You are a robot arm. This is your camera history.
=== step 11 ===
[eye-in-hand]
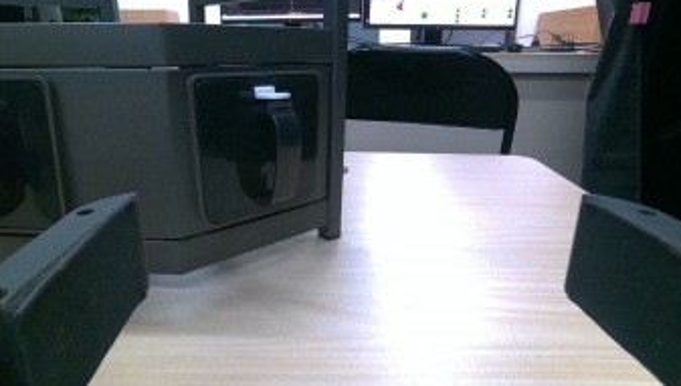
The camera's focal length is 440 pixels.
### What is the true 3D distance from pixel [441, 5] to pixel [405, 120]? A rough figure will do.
0.9 m

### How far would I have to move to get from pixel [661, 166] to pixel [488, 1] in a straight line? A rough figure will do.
0.9 m

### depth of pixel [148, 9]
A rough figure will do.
3.8 m

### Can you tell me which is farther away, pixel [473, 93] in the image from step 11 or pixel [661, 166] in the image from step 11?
pixel [661, 166] in the image from step 11

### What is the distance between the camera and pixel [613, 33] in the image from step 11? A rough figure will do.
1.2 m

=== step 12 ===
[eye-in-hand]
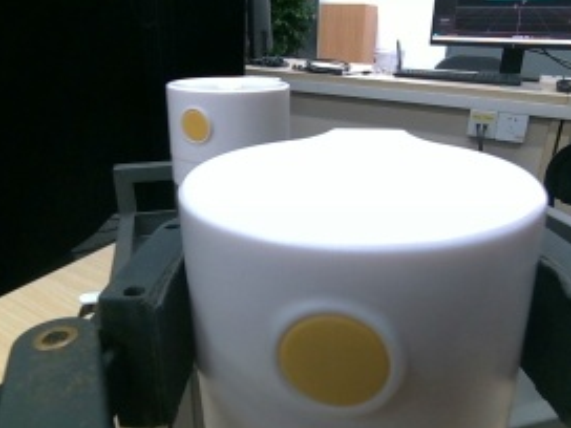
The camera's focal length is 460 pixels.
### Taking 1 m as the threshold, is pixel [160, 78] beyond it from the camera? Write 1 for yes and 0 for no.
1

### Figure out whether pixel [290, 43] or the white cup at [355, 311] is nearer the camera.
the white cup at [355, 311]

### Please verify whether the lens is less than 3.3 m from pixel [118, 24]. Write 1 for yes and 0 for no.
1

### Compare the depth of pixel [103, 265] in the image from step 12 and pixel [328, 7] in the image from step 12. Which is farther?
pixel [328, 7] in the image from step 12

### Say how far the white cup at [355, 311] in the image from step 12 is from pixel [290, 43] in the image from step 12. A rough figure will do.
3.8 m

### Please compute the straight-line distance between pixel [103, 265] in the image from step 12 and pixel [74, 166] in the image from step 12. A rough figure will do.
1.0 m

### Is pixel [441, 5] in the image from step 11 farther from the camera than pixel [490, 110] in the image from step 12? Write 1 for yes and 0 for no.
1

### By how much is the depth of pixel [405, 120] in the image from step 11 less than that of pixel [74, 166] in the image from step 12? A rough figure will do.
0.5 m

